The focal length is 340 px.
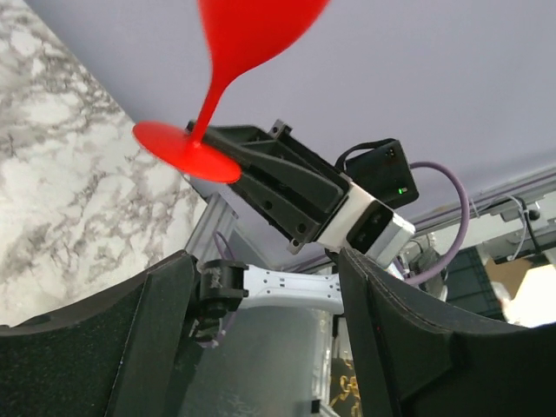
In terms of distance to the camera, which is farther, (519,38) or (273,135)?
(519,38)

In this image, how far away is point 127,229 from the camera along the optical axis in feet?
1.93

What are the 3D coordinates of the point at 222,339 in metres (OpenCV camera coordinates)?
(-0.117, 0.253, 0.682)

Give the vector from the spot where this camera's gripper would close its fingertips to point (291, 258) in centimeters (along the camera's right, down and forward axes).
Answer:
(3.5, 10.5, 78.0)

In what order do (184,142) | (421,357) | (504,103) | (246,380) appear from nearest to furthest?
1. (421,357)
2. (184,142)
3. (504,103)
4. (246,380)

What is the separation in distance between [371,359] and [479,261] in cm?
289.3

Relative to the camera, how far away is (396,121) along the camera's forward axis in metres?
0.66

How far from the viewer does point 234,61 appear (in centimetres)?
19.5

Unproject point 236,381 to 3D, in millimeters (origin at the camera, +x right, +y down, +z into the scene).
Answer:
(-88, 333, 669)

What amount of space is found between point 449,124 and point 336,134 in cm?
21.5

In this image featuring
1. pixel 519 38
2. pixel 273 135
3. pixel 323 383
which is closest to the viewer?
pixel 273 135

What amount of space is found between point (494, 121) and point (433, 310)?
691mm

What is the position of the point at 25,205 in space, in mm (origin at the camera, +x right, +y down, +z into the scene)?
(-352, -10, 464)

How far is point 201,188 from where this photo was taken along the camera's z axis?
32.34 inches

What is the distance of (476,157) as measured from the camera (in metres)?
0.68

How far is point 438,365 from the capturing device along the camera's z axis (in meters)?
0.06

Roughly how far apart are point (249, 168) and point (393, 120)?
0.49 metres

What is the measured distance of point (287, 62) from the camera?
2.023 ft

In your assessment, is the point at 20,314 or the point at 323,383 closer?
the point at 20,314

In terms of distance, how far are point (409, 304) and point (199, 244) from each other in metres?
0.68

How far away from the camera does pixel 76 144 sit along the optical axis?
564mm

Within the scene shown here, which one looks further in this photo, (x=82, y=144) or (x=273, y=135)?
(x=82, y=144)

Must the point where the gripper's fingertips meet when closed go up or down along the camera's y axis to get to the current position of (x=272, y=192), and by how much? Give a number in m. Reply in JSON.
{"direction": "up", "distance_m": 0.034}

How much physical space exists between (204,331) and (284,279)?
7.13 inches

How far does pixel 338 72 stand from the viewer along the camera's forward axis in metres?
0.62

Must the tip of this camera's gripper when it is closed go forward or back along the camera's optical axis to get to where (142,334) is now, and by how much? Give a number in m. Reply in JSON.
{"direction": "back", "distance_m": 0.055}

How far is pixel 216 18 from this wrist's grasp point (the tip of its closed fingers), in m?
0.13
